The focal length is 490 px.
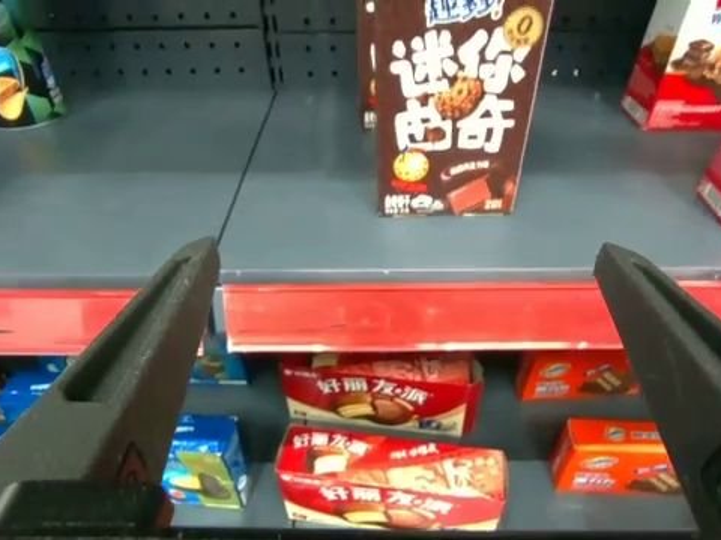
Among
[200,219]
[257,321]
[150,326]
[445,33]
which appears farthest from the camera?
[200,219]

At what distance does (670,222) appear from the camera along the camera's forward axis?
1.057 ft

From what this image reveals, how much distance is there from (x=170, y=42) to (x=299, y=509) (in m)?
0.509

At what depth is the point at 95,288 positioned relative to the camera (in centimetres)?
29.8

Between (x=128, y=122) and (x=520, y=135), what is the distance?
35.2 centimetres

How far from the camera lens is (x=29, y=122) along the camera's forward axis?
1.455 feet

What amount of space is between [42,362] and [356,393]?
42.9 centimetres

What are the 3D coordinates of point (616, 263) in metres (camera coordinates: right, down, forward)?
(0.059, -0.002, 0.111)

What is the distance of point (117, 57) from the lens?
1.602 ft

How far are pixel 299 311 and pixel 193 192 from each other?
140mm

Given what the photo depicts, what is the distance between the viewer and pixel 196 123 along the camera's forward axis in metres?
0.448

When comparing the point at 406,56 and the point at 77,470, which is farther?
the point at 406,56

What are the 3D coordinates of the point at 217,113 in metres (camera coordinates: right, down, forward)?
(-0.133, -0.147, 0.463)

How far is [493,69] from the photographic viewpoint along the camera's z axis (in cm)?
26.4

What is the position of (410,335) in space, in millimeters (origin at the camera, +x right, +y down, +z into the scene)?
(30, 38, 291)

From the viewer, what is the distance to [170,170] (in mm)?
388

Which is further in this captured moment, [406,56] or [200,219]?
[200,219]

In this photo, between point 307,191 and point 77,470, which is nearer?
point 77,470

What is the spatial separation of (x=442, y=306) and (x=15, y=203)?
31.2 cm

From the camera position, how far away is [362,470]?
1.688 ft

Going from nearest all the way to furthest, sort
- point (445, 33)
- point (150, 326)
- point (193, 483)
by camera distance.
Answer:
point (150, 326)
point (445, 33)
point (193, 483)

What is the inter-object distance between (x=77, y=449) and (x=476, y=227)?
28.2cm

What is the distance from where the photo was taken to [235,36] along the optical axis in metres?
0.472
